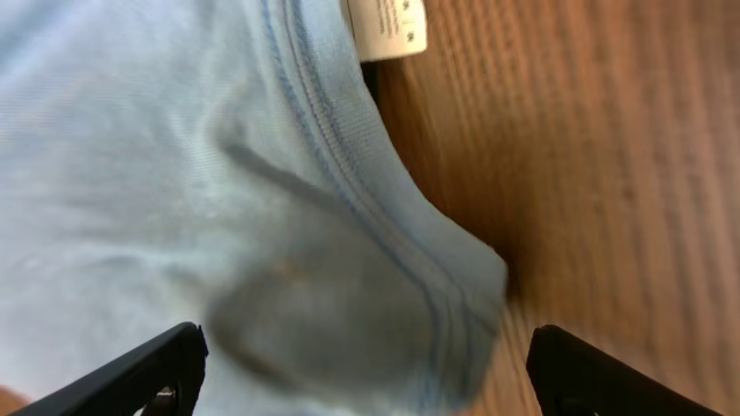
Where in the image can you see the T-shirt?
(175, 173)

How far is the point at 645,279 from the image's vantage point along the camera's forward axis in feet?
0.34

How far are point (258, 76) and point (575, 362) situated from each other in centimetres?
10.6

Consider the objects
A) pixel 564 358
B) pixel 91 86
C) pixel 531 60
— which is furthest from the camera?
pixel 91 86

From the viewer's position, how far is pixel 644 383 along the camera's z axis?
0.06m

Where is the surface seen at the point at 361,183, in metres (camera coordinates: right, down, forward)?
(-0.002, -0.007, 0.109)

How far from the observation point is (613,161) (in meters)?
0.10

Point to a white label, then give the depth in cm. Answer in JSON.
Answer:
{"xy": [387, 27], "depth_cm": 10.6}

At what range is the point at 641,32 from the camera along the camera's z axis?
9.0cm

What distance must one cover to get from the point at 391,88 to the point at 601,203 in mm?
68

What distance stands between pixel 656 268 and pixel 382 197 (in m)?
0.08

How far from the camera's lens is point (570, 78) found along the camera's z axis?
0.320 feet

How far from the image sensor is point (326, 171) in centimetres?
11.0

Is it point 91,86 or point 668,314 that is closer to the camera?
point 668,314

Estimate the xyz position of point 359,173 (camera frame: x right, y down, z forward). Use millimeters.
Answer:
(-2, -9, 109)

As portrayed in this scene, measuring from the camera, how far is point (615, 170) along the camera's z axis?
3.89 inches

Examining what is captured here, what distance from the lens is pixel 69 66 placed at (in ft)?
0.40

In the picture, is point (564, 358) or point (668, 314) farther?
point (668, 314)

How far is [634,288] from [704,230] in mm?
22
